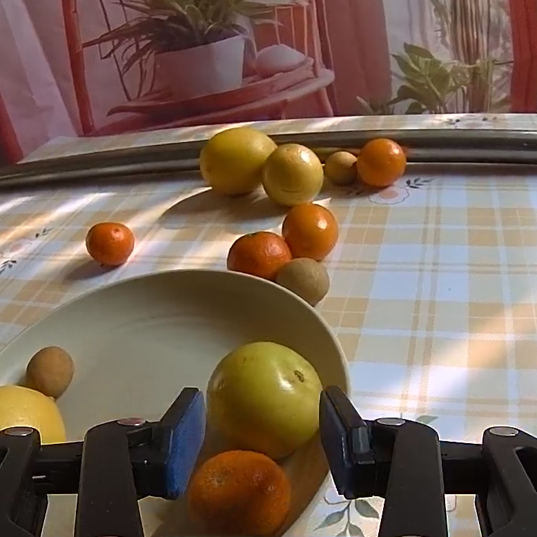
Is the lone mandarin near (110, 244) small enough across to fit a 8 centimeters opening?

yes

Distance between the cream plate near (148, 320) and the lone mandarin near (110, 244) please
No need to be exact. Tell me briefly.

Just about 9 centimeters.

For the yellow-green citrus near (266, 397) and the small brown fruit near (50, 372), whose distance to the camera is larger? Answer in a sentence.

The small brown fruit is the farther one.

